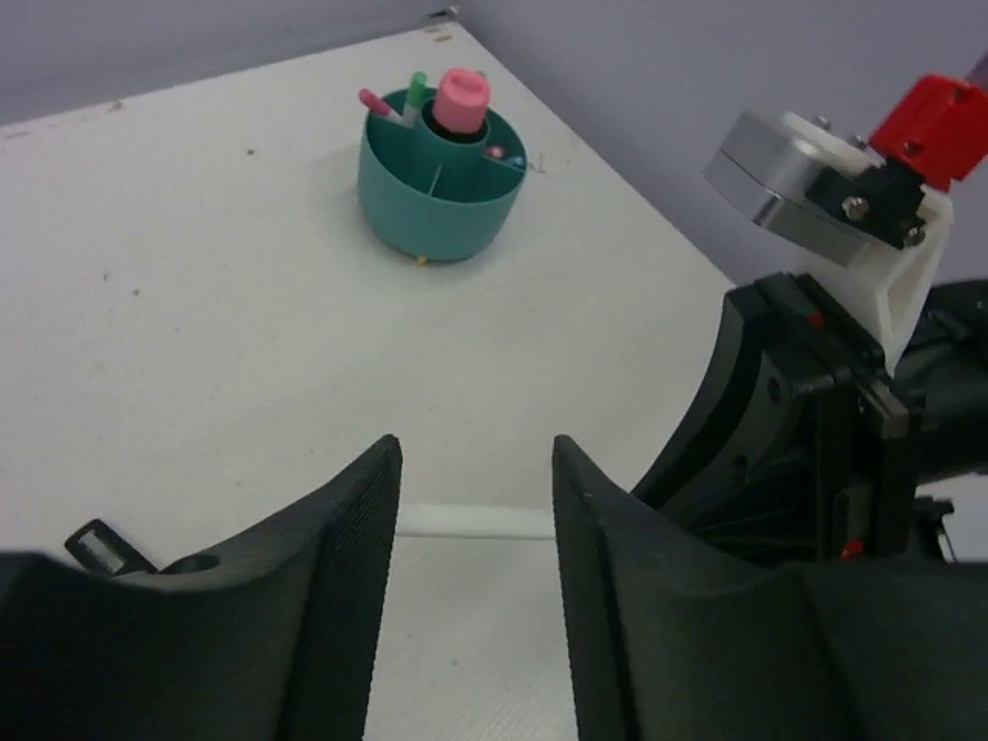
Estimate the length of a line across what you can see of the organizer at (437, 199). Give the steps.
Real size ≈ 14.5 cm
Edges: (358, 185), (521, 185)
Size in pixels = 521 − 358 = 163 px
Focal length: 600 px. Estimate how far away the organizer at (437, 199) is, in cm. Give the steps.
Depth = focal length × real size ÷ size in pixels = 600 × 14.5 ÷ 163 = 53.4 cm
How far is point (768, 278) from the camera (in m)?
0.208
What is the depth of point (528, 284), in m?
0.605
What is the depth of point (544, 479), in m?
0.502
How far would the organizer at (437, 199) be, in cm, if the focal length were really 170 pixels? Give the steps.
Depth = focal length × real size ÷ size in pixels = 170 × 14.5 ÷ 163 = 15.1 cm
